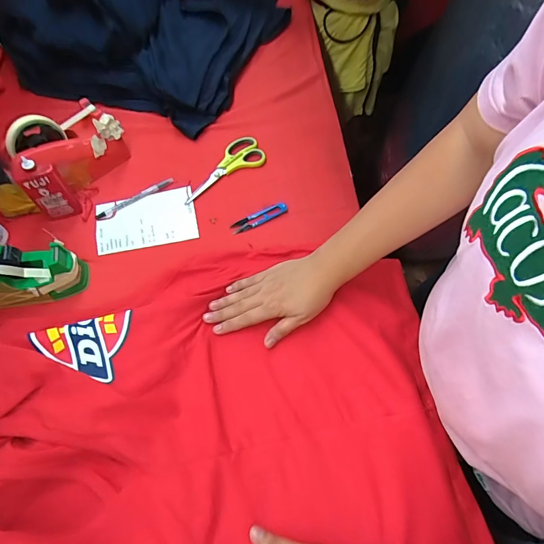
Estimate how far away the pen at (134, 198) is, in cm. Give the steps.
Edges: (96, 219), (173, 180)
Physical size parallel to the image plane ≈ 15.0 cm
Apparent size = sqrt((173 - 96)^2 + (219 - 180)^2) = 86 px
Focal length ≈ 360 px
Depth = focal length * physical size / apparent size = 360 * 15.0 / 86 = 62.8 cm
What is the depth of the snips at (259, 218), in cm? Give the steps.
Edges: (232, 231), (287, 205)
Physical size parallel to the image plane ≈ 10.3 cm
Apparent size = sqrt((287 - 232)^2 + (231 - 205)^2) = 61 px
Depth = focal length * physical size / apparent size = 360 * 10.3 / 61 = 60.8 cm
